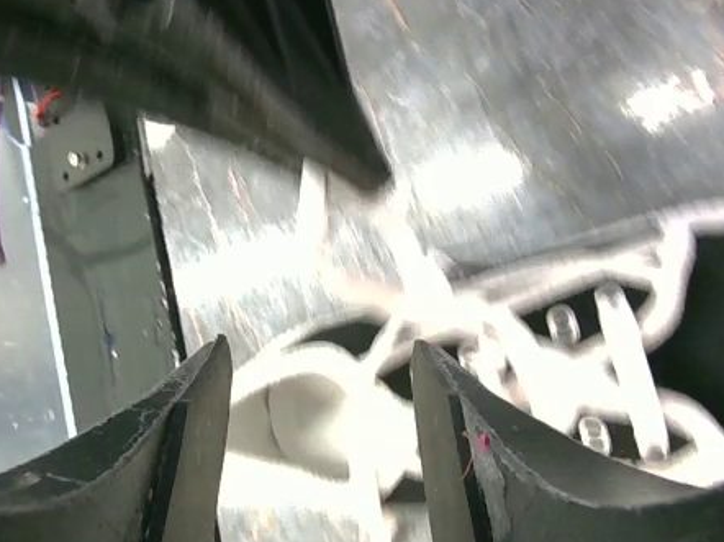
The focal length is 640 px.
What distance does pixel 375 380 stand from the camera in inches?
7.95

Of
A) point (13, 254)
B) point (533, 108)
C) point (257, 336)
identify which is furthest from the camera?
point (13, 254)

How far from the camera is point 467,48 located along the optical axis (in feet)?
0.887

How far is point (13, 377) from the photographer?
18.79 inches

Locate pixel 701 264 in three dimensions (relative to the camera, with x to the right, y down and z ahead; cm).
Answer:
(9.7, -0.2, 18.8)

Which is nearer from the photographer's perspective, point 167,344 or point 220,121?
point 220,121

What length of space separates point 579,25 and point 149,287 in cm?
27.5

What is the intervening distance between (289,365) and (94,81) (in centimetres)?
12.5

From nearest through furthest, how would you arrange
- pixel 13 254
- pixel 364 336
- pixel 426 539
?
pixel 364 336 → pixel 426 539 → pixel 13 254

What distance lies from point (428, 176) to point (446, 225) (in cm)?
2.3

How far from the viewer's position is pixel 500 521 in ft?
0.251

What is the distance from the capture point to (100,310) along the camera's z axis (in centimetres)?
41.4

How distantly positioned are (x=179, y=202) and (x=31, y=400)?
216 mm

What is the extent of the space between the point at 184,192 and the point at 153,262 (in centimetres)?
4.9

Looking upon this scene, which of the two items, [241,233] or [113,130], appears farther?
[113,130]

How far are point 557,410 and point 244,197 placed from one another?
20.7 cm

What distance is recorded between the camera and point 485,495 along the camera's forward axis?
83mm

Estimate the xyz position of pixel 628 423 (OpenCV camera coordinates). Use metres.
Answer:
(0.080, 0.046, 0.195)

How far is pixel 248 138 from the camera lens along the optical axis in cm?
15.0

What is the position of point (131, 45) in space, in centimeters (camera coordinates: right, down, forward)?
(-4.6, -4.5, 12.5)

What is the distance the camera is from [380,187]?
0.169 metres

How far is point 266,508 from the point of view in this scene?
34.1cm
